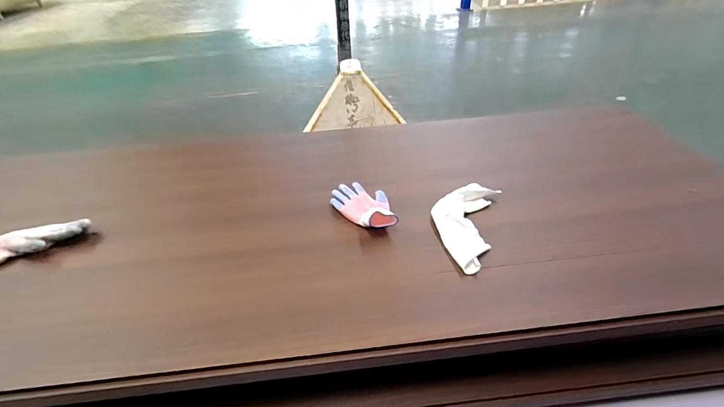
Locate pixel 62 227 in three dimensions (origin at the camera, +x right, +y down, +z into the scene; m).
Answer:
(-0.633, 0.050, 0.749)

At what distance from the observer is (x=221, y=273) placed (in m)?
1.087

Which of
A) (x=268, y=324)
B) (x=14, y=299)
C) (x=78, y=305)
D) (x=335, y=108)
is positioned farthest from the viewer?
(x=335, y=108)

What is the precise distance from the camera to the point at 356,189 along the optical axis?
83.9cm

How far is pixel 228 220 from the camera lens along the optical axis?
1.172m

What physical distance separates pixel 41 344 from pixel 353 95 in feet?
3.909

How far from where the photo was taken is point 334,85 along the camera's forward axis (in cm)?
144.2

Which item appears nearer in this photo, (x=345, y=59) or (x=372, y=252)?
(x=372, y=252)

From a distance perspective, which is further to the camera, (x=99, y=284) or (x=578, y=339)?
(x=99, y=284)

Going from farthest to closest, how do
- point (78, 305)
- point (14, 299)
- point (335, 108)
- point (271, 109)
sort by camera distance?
point (271, 109)
point (335, 108)
point (78, 305)
point (14, 299)

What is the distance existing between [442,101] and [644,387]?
180.3 centimetres

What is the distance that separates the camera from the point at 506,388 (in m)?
0.739

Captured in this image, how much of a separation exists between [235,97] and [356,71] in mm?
1442

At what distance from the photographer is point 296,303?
116.3cm

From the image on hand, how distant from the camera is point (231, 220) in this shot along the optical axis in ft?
3.846

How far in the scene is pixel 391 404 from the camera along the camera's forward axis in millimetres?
705

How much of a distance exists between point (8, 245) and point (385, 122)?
46.73 inches

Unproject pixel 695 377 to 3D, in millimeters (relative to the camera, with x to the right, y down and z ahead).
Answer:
(670, 350, 713)

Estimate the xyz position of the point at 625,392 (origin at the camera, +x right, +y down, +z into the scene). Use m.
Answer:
(0.527, 0.377, 0.708)

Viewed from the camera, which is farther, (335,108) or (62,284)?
(335,108)

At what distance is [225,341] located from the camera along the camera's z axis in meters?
1.042

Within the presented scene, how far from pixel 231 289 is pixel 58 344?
0.421 m

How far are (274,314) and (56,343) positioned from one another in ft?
1.741
